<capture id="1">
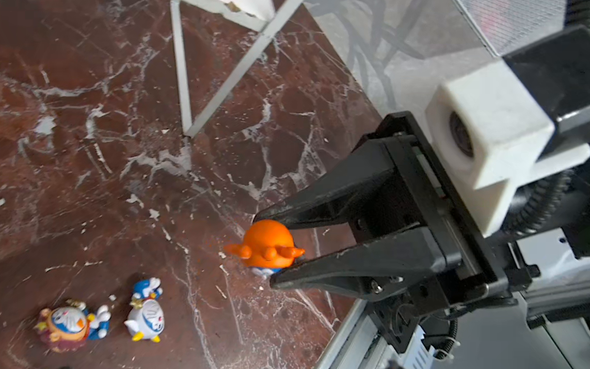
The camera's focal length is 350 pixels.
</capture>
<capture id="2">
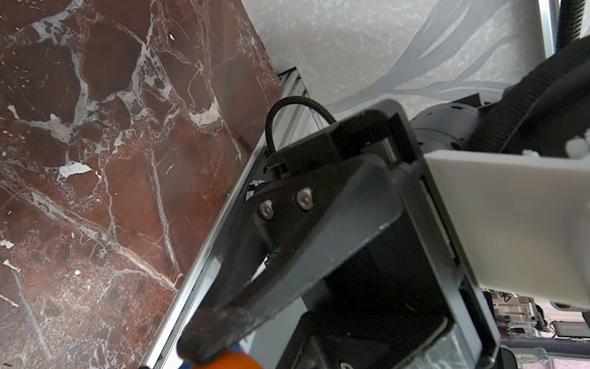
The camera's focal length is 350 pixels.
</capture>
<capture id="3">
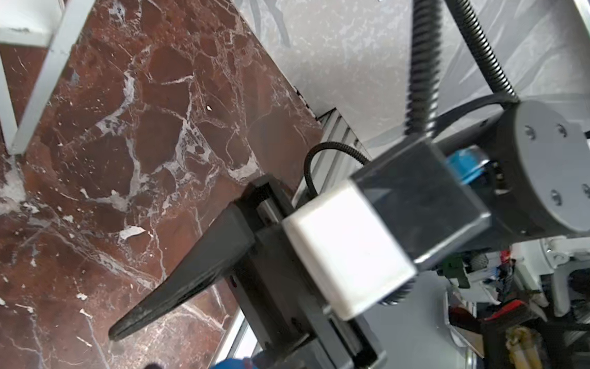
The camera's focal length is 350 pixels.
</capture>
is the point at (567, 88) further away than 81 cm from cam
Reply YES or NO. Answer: NO
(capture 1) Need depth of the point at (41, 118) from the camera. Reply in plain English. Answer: The distance between the lens and the point at (41, 118) is 28.2 cm.
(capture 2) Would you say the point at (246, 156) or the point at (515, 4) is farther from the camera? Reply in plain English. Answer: Checking the point at (246, 156) against the point at (515, 4), the farther from the camera turns out to be the point at (515, 4).
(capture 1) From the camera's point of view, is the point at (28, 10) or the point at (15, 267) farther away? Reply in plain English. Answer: Out of the point at (15, 267) and the point at (28, 10), the one further from the camera is the point at (28, 10).
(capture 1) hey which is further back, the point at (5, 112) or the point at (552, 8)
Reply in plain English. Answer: For the point at (5, 112) versus the point at (552, 8), the deeper object is the point at (552, 8).
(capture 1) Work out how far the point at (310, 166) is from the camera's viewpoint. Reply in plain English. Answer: Seen from the camera, the point at (310, 166) lies at a depth of 51.6 cm.
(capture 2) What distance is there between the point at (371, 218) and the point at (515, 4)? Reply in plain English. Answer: Straight-line distance, the point at (371, 218) to the point at (515, 4): 58.4 cm.
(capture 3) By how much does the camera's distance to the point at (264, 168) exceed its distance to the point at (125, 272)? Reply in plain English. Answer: Along the optical axis, the point at (264, 168) is offset behind the point at (125, 272) by 20.1 cm.
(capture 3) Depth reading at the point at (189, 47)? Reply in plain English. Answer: The distance between the lens and the point at (189, 47) is 47.3 cm.
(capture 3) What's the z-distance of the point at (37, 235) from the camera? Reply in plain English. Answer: From the lens, the point at (37, 235) is about 26.7 cm away.
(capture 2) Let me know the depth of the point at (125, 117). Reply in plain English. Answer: The camera is separated from the point at (125, 117) by 31.3 cm.
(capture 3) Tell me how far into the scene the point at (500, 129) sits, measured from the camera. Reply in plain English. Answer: The distance between the lens and the point at (500, 129) is 17.2 cm.
